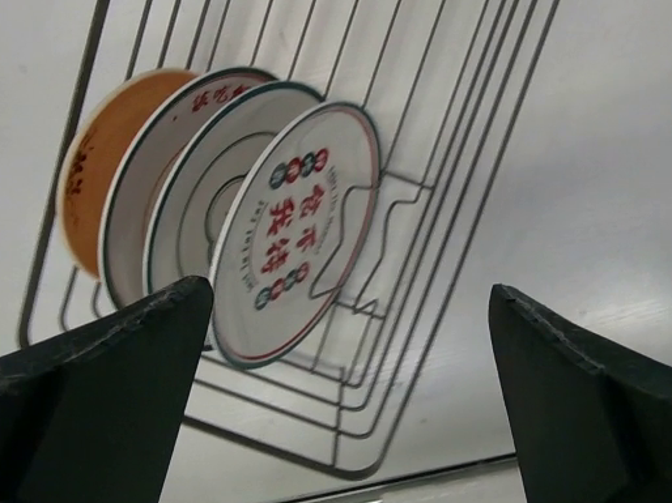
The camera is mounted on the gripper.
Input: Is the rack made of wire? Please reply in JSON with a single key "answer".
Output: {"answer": "yes"}
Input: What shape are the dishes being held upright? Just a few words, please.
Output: Round and flat
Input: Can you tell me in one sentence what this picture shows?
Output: Several plates, one orange and the others white, stand in a metal wire rack on a pale surface, with two dark gripper fingers at the bottom of the view.
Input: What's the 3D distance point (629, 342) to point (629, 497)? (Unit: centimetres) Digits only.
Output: 39.9
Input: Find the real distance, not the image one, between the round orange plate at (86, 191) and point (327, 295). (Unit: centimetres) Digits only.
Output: 18.3
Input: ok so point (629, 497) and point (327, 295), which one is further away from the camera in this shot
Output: point (327, 295)
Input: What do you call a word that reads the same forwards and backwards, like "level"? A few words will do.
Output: A palindrome
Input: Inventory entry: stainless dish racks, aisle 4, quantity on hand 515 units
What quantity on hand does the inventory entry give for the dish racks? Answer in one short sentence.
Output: The entry lists 515 units on hand.
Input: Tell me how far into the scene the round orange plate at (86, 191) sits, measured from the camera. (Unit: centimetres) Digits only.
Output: 30.7
